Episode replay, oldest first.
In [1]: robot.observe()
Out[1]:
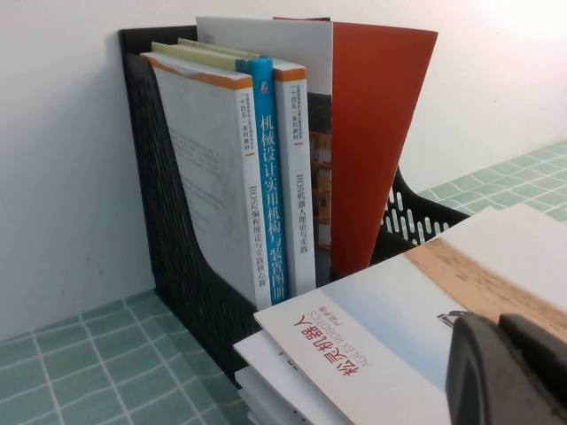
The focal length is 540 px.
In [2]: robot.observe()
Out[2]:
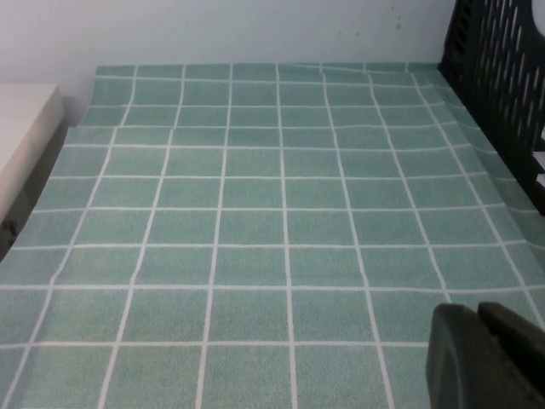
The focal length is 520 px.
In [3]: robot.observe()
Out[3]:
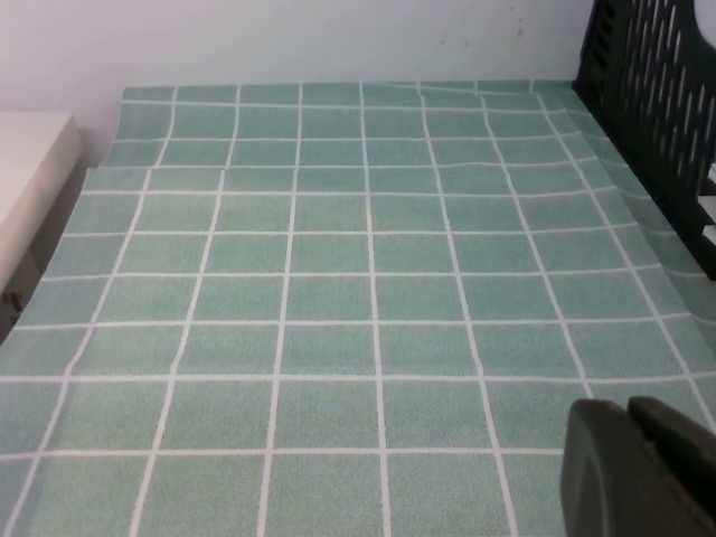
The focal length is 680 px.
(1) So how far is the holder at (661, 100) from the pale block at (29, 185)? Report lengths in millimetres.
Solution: 415 millimetres
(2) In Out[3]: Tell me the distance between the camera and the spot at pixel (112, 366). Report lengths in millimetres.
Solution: 331 millimetres
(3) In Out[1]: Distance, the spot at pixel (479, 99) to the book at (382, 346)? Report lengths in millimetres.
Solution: 617 millimetres
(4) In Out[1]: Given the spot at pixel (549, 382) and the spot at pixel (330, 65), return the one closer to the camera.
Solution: The spot at pixel (549, 382)
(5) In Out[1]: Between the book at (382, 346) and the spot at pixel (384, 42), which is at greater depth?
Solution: The spot at pixel (384, 42)
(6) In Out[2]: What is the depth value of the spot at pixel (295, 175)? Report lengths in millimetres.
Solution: 420 millimetres
